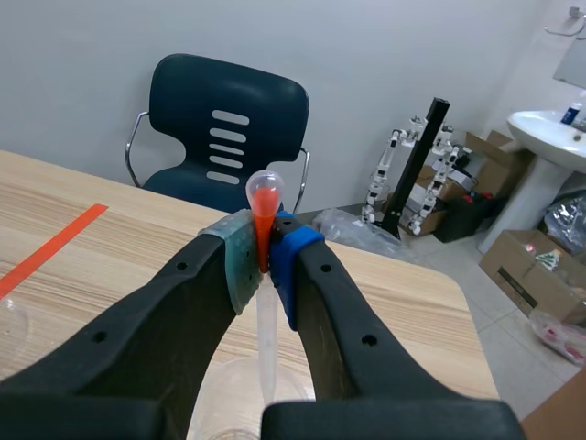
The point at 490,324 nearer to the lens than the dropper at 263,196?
nope
